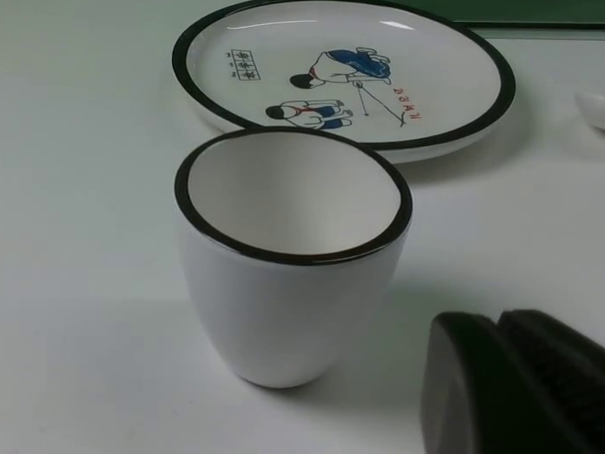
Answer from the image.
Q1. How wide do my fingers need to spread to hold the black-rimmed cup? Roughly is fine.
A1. About 69 mm.

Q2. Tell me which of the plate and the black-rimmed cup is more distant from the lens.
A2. The plate.

